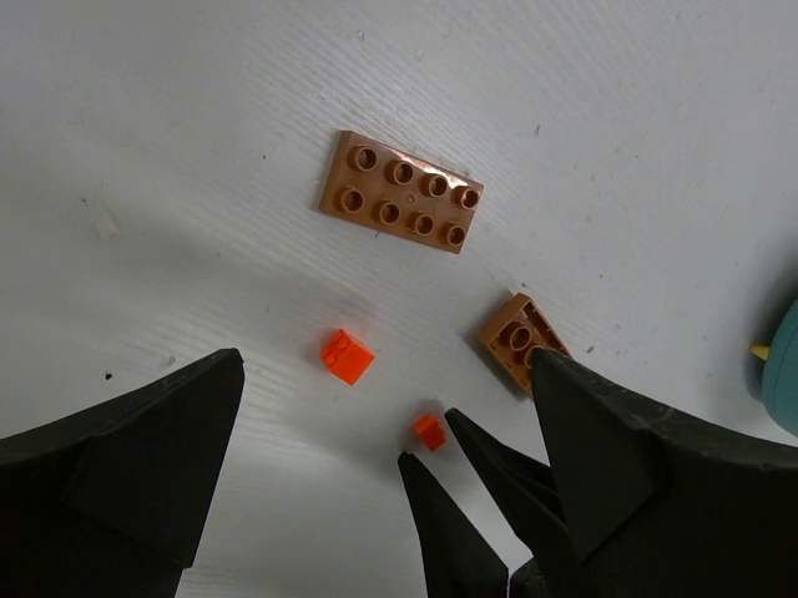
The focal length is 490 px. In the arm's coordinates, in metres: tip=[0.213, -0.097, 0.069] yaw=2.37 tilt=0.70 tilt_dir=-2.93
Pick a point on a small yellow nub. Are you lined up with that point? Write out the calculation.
Small yellow nub: at (761, 349)
Going straight down, the gripper lands at: (324, 302)
Offset right in the image ~ 0.320 m
Offset up in the image ~ -0.079 m
Image right, in the arm's axes = (cos(yaw), sin(yaw)) = (cos(2.37), sin(2.37)) = (-0.717, 0.697)
Image up, in the arm's axes = (-sin(yaw), cos(yaw)) = (-0.697, -0.717)
Move = offset right * image right + offset up * image up = 0.320 * (-0.717, 0.697) + (-0.079) * (-0.697, -0.717) = (-0.174, 0.280) m
Target = tip + move = (0.213, -0.097) + (-0.174, 0.280) = (0.039, 0.183) m
Length of the move = sqrt((-0.174)**2 + 0.280**2) = 0.330 m
Lined up (within 0.02 m)? 0.330 >= 0.02, so no
